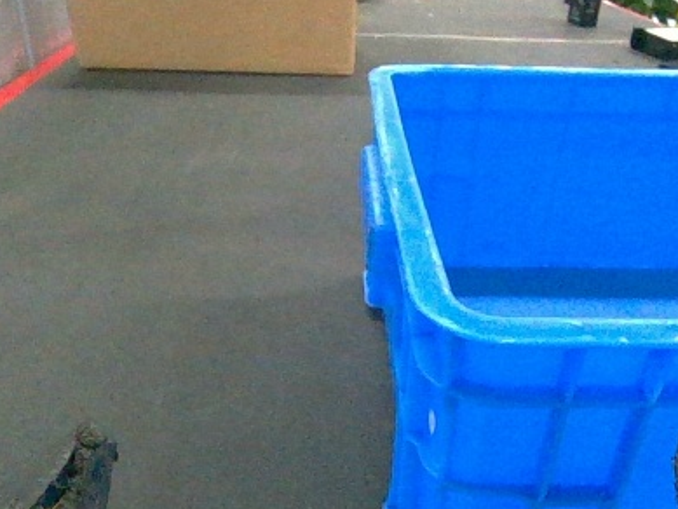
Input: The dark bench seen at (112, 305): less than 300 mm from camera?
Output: No
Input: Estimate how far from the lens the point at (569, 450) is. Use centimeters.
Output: 25 cm
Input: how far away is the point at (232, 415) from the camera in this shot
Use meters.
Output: 0.42 m
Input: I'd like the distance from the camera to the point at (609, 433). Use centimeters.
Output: 24 cm
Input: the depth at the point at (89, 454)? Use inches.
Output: 4 in
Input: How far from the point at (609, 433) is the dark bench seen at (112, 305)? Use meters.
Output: 0.39 m
